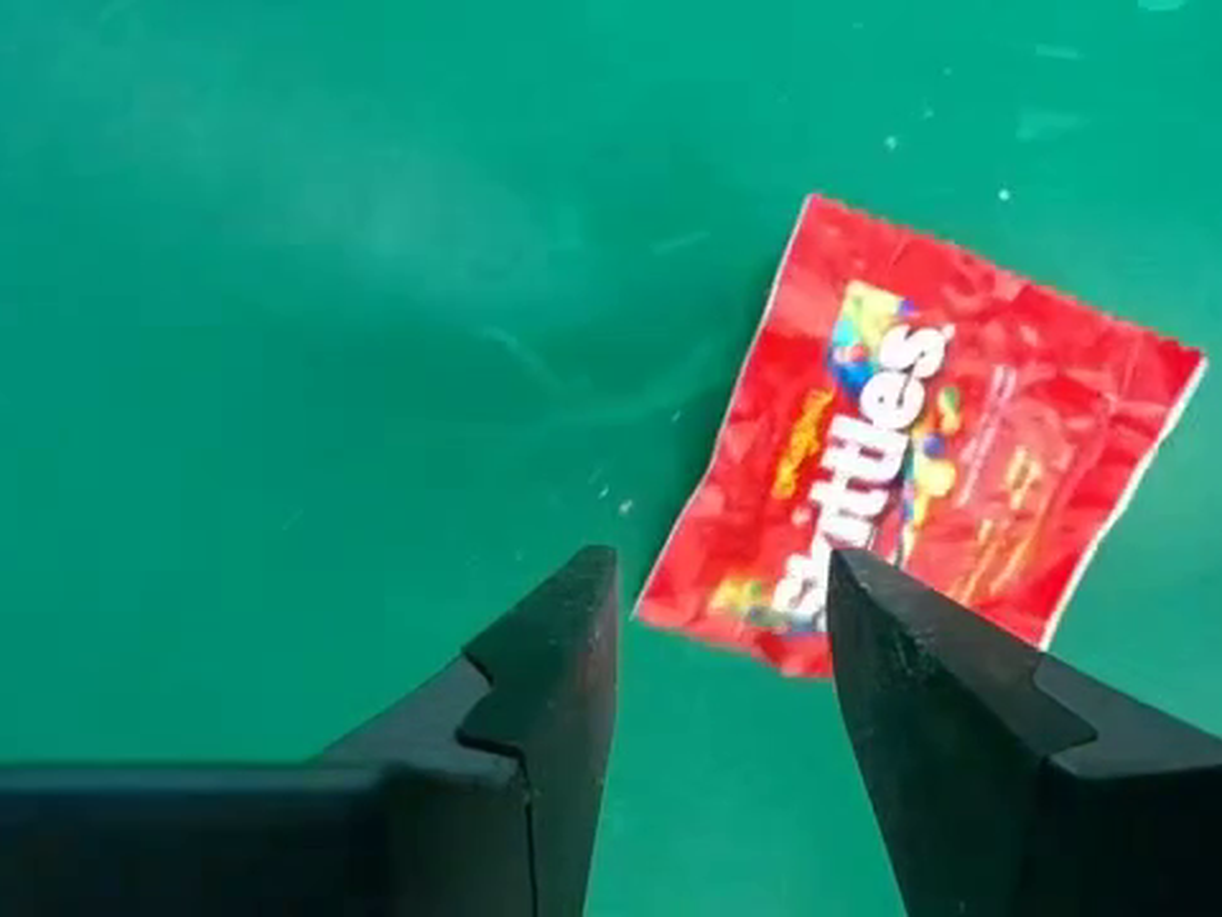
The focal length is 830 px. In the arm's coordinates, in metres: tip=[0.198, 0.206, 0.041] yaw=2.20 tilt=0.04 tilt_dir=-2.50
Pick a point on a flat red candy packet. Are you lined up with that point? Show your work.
Flat red candy packet: pixel (912, 472)
Where the gripper would land: (722, 485)
Offset right in the image ≈ 0.035 m
Offset up in the image ≈ 0.003 m
Image right, in the arm's axes = (cos(yaw), sin(yaw)) = (cos(2.20), sin(2.20)) = (-0.589, 0.808)
Image up, in the arm's axes = (-sin(yaw), cos(yaw)) = (-0.808, -0.589)
Move = offset right · image right + offset up · image up = 0.035 · (-0.589, 0.808) + 0.003 · (-0.808, -0.589) = (-0.023, 0.027) m
Target = tip + move = (0.198, 0.206) + (-0.023, 0.027) = (0.175, 0.233) m
Distance to move = √((-0.023)² + 0.027²) = 0.035 m
Lined up (within 0.02 m)? 0.035 ≥ 0.02, so no
